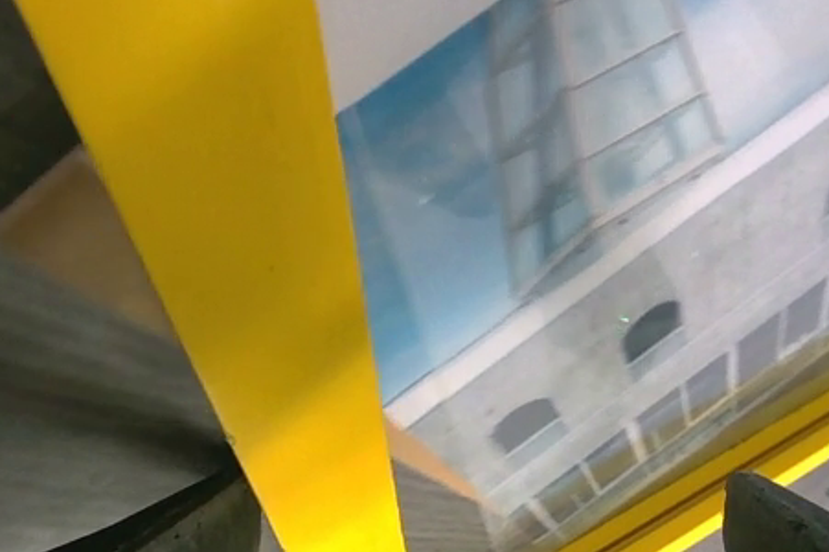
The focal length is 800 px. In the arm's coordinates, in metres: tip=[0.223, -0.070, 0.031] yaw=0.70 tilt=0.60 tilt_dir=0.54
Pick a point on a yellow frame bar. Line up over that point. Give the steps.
Yellow frame bar: pixel (171, 21)
Where the gripper would land: (431, 405)
Gap right in the picture: about -0.026 m
Gap up in the picture: about 0.098 m
Picture right, in the arm's axes = (cos(yaw), sin(yaw)) = (cos(0.70), sin(0.70)) = (0.765, 0.644)
Picture up, in the arm's axes = (-sin(yaw), cos(yaw)) = (-0.644, 0.765)
Move = gap right * picture right + gap up * picture up = -0.026 * (0.765, 0.644) + 0.098 * (-0.644, 0.765) = (-0.083, 0.058) m
Target = tip + move = (0.223, -0.070) + (-0.083, 0.058) = (0.140, -0.012) m
Distance to move = sqrt((-0.083)^2 + 0.058^2) = 0.101 m
Lined up already (within 0.02 m)? 0.101 >= 0.02, so no
